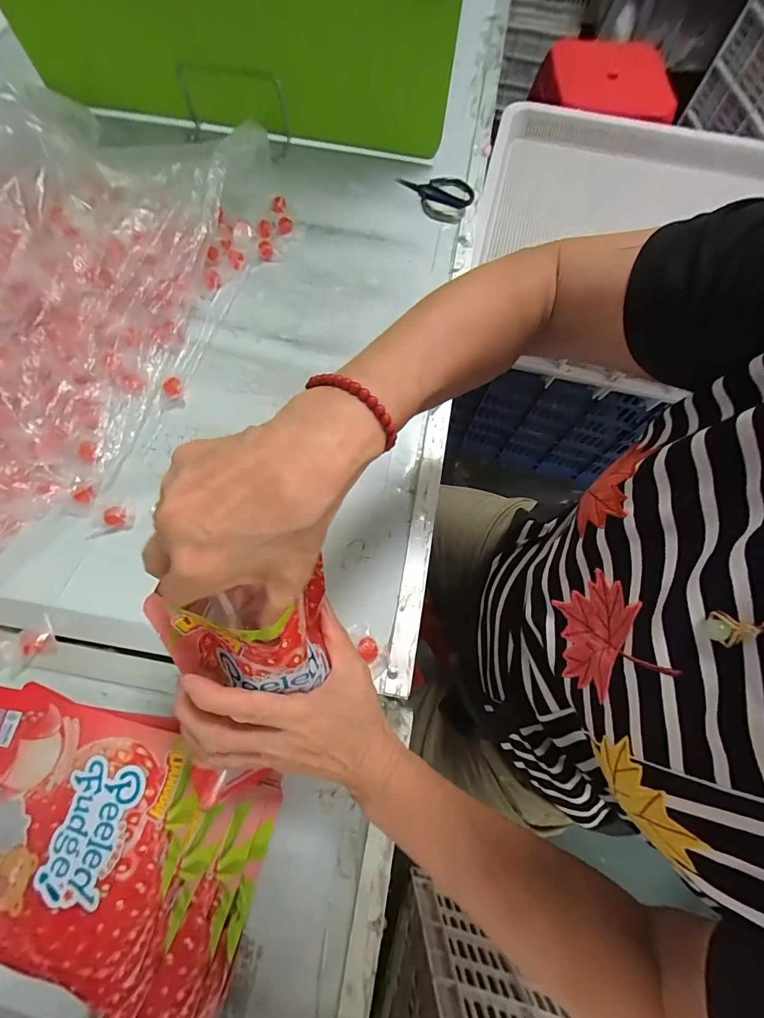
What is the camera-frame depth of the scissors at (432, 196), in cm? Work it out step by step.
Opposite edges: (399, 184), (469, 184)
Real span across the line of sight: about 10.7 cm
Apparent span = 469 - 399 = 70 px
Focal length: about 400 px
Distance = focal length * real span / apparent span = 400 * 10.7 / 70 = 61.1 cm
